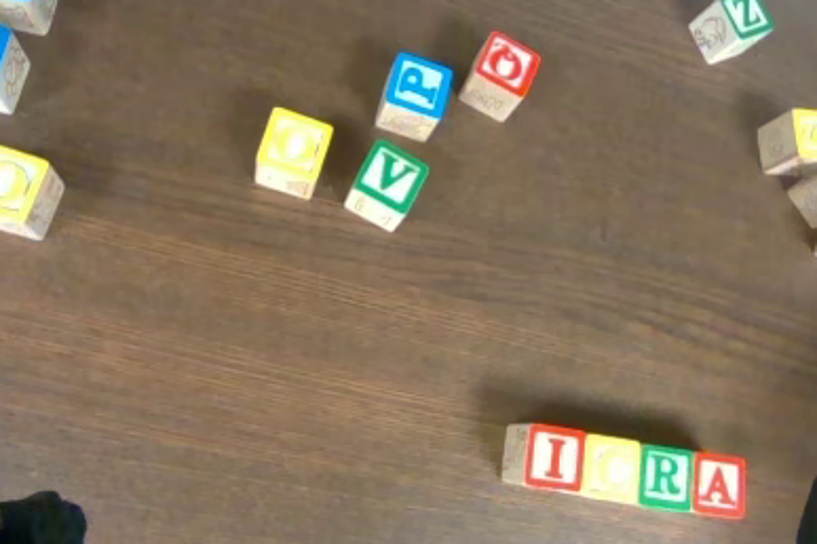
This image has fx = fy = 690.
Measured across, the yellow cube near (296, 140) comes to 3 cm.
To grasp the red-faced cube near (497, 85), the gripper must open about 3 cm.
